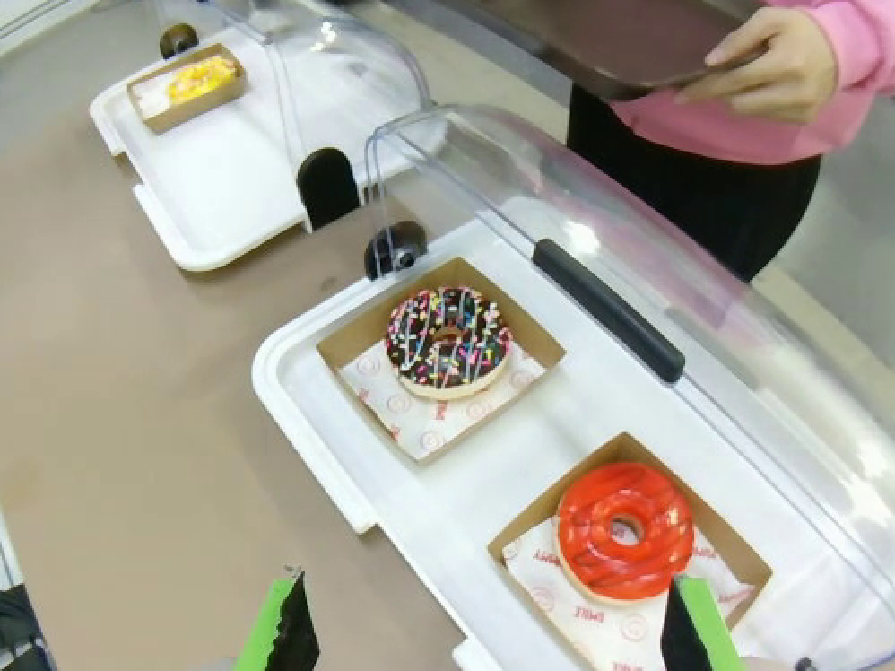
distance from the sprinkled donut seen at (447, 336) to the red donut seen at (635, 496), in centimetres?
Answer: roughly 17.9 centimetres
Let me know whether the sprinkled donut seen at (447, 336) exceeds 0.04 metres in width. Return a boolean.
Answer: true
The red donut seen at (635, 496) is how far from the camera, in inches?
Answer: Depth: 16.1 inches.
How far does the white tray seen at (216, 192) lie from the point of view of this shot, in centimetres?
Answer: That's 61.8 centimetres.
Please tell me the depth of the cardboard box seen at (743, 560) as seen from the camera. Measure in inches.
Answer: 15.8 inches or so.
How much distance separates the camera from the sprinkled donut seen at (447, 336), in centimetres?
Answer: Roughly 47.7 centimetres from the viewpoint.
